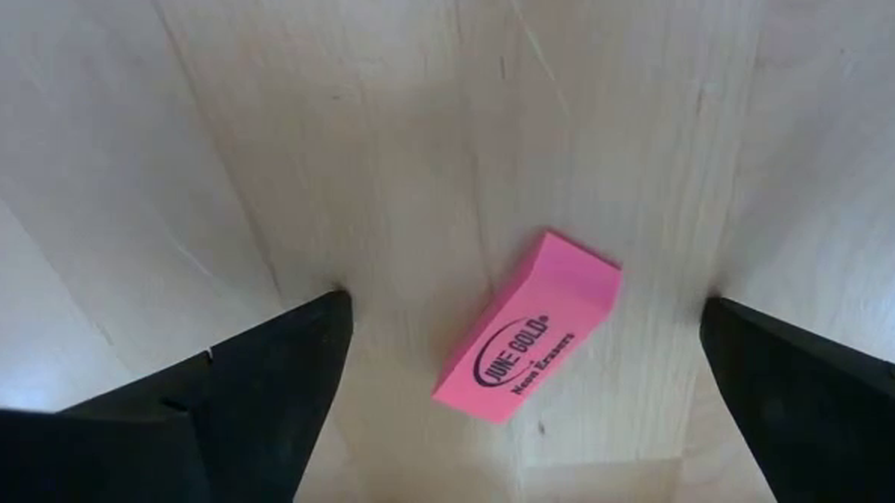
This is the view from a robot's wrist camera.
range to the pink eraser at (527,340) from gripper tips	6 millimeters.
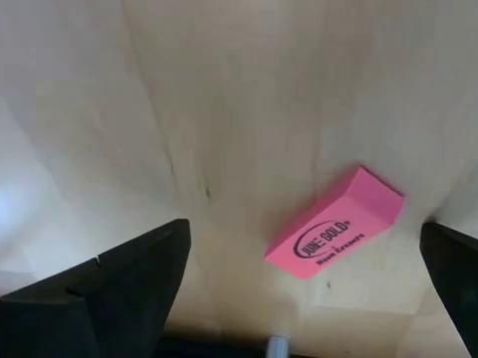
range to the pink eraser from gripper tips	10 millimeters.
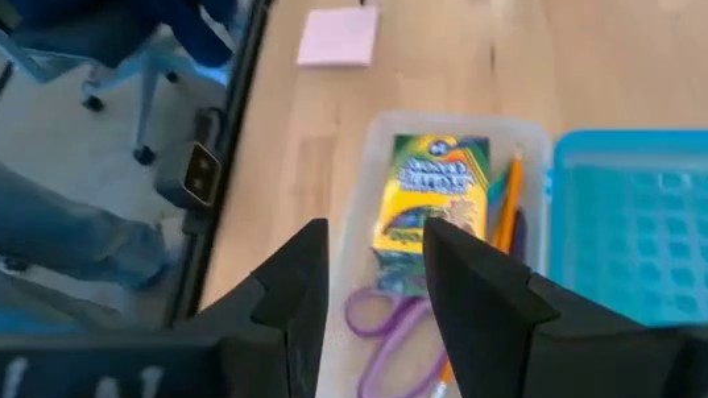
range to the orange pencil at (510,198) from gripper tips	225 millimeters.
